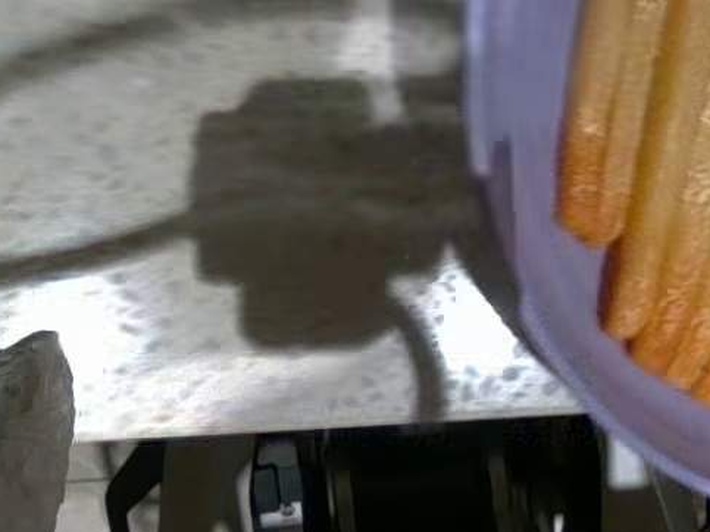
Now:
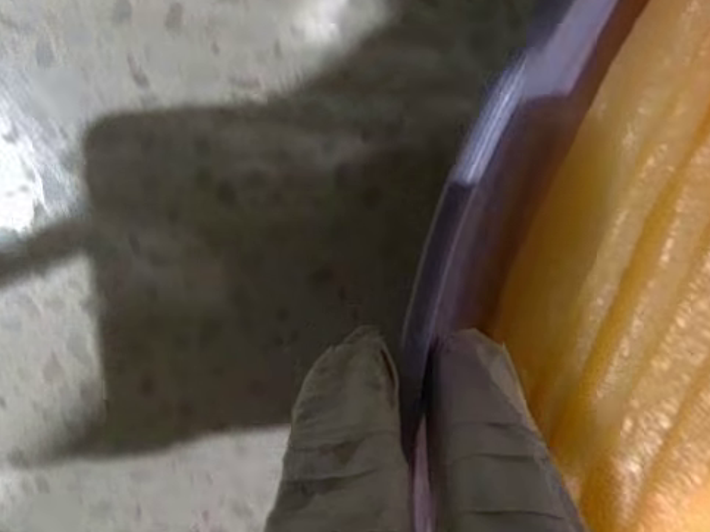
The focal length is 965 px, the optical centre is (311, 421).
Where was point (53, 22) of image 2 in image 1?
[244, 43]
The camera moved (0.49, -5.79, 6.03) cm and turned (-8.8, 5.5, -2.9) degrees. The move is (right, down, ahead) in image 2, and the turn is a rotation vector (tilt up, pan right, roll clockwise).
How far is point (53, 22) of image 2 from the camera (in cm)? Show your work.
In image 1: (244, 43)
Lens distortion: small
Corrected for the turn = (244, 43) rotated by (8.8, -5.5, 2.9) degrees = (166, -152)
Shift in y = -152 - 22 = -174 px
Pixels from centre = -152 - 421 = -573 px
Depth = (focal length · move down - pixels from centre · move ahead) / shift = (965 · (-5.79) - (-573) · 6.03) / (-174) = (-5587.35 - (-3455.19)) / (-174) = -2132.16 / (-174) = 12.3 cm
